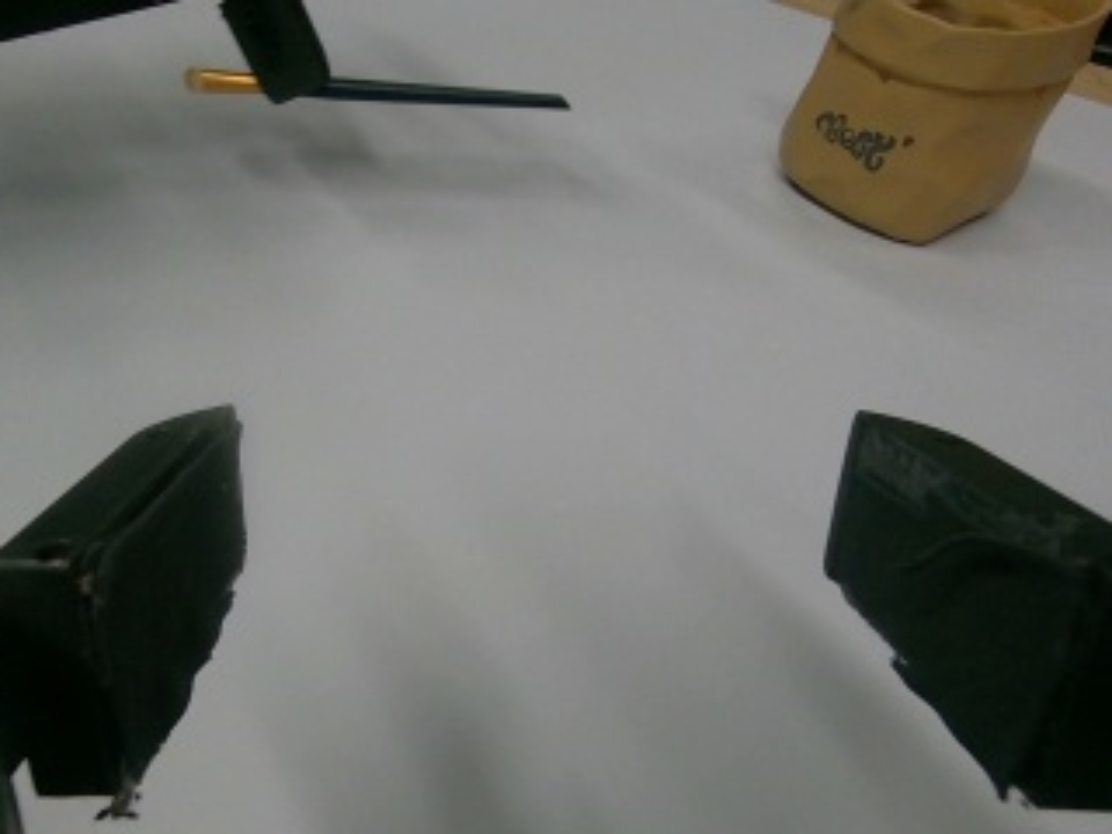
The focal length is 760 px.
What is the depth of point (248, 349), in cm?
26.3
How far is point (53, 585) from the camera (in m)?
0.061
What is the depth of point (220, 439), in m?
0.086
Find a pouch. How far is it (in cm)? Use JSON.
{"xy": [946, 119], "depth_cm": 24.8}
